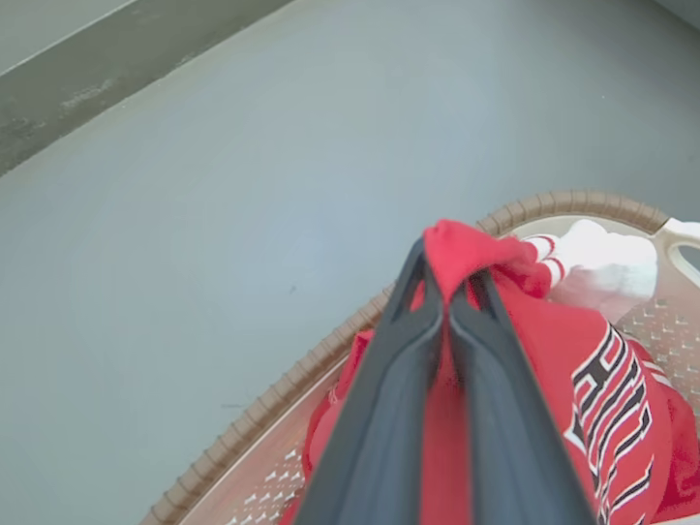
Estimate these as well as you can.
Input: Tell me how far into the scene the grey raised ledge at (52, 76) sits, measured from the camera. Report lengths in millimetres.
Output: The camera is 402 mm from the grey raised ledge at (52, 76).
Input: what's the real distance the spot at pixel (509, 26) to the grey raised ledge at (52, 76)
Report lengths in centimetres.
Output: ~39.6 cm
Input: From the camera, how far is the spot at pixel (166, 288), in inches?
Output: The depth is 14.7 in.
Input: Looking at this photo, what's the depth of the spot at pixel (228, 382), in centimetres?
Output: The depth is 34.0 cm.
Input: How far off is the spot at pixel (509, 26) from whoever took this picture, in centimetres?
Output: Close to 41.5 cm.
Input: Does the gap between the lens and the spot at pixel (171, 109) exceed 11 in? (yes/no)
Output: yes
